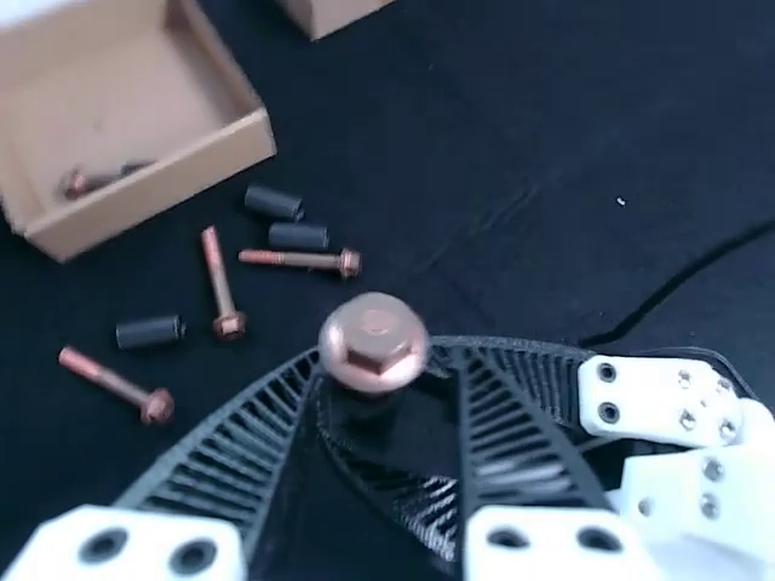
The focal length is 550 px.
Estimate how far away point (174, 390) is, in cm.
32.1
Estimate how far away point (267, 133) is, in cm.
36.9
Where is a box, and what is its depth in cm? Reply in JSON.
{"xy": [135, 121], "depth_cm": 38.9}
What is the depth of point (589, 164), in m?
0.381
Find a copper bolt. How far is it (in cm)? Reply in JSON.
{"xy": [373, 343], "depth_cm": 12.1}
